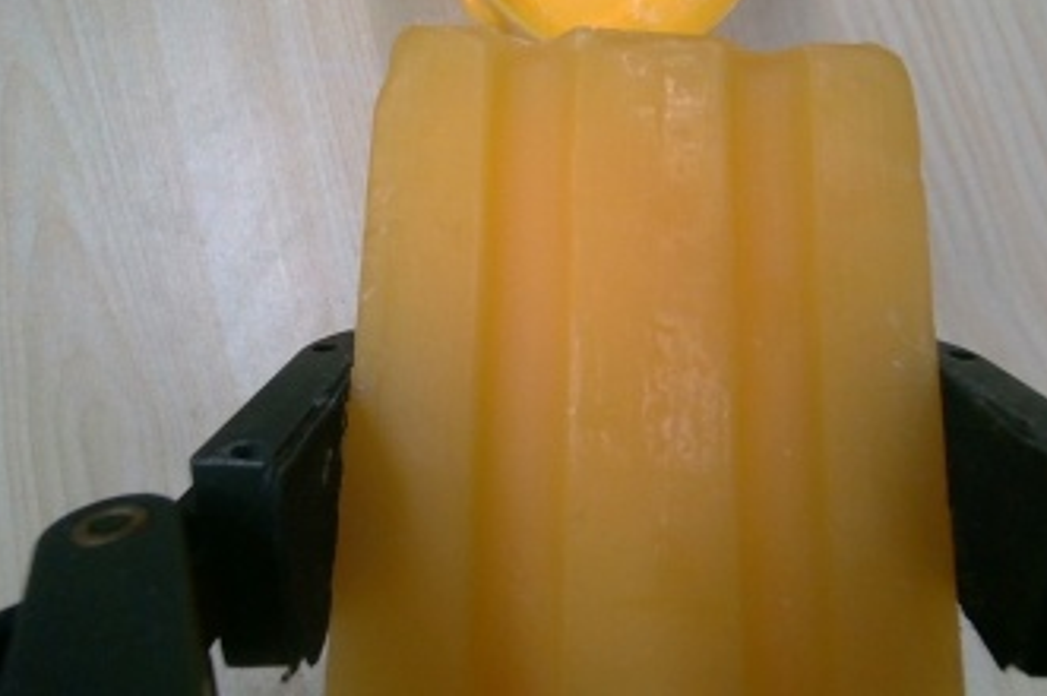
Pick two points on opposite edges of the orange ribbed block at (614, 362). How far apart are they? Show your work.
Physical span: about 6.6 cm
Endpoints: (359, 362), (934, 362)
Apparent span = 934 - 359 = 575 px
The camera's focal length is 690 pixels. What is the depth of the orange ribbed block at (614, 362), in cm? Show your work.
Depth = focal length * physical span / apparent span = 690 * 6.6 / 575 = 7.9 cm
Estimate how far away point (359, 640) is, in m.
0.07
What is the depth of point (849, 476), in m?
0.08
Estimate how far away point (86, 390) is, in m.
0.17
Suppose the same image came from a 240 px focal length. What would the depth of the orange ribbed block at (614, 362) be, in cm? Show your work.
Depth = focal length * physical span / apparent span = 240 * 6.6 / 575 = 2.8 cm
